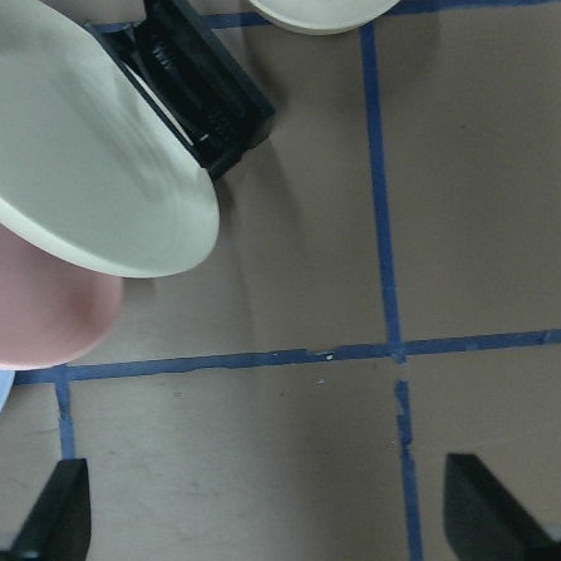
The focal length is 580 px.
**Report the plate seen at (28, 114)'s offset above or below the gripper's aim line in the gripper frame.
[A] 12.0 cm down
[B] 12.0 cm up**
[B]

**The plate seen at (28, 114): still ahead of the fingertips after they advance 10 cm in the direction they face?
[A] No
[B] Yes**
[B]

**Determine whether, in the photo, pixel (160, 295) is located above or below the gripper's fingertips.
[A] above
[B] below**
[A]

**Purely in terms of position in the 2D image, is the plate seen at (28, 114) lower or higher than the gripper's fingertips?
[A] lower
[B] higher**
[B]

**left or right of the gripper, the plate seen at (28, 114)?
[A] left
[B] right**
[A]

